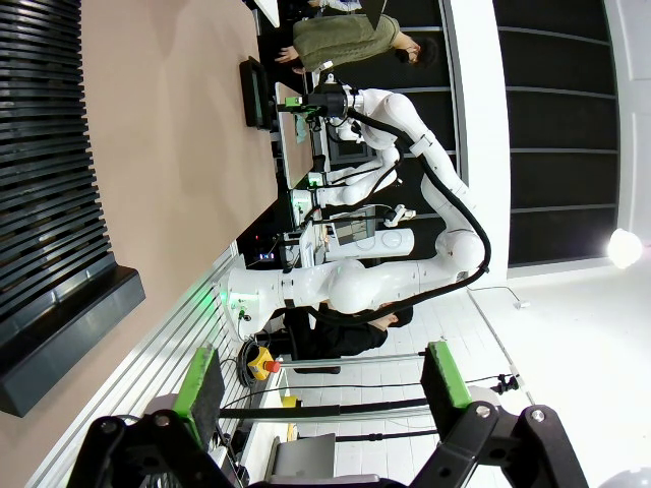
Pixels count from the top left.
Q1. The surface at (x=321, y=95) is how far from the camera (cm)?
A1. Estimated at 90.5 centimetres.

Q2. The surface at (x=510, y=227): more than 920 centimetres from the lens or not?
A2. No

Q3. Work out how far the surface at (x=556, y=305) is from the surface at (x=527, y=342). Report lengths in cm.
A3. Just about 98.1 centimetres.

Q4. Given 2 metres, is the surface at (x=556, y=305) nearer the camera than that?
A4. No

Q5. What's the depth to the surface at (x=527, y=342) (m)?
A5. The surface at (x=527, y=342) sits about 3.586 metres away.

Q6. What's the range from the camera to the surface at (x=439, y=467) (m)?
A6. About 0.079 metres.

